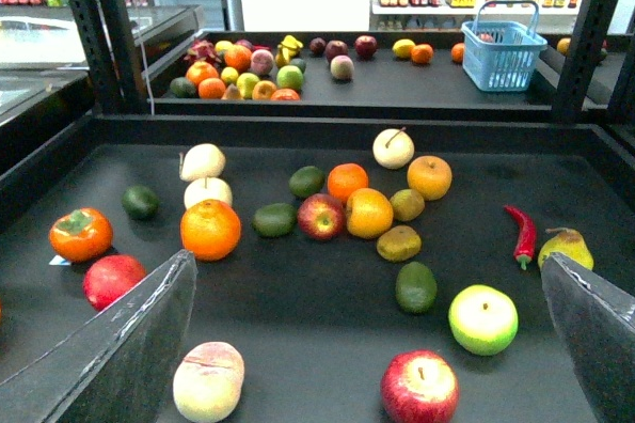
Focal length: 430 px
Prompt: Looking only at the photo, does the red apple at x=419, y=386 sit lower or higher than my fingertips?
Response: lower

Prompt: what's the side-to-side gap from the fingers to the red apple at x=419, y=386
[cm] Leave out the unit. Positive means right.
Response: +8.3

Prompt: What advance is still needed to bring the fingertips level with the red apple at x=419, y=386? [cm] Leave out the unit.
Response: 19.1

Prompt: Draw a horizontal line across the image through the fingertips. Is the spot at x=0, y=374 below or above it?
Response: below

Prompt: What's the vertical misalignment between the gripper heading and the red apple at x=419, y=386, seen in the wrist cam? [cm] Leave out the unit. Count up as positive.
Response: -34.0

